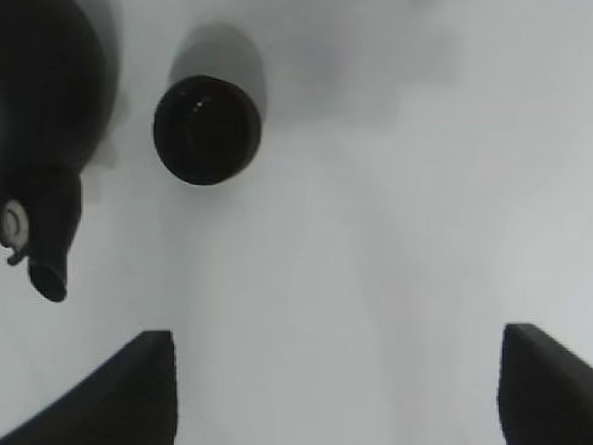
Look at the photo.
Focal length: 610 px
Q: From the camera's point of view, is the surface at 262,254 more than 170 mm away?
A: Yes.
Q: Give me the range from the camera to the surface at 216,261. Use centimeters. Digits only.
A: 32.4
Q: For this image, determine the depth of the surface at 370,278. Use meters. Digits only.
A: 0.303
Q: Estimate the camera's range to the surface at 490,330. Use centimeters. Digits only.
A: 29.1
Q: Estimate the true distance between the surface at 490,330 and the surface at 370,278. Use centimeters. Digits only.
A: 6.2
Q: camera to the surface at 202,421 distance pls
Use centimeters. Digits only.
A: 34.3
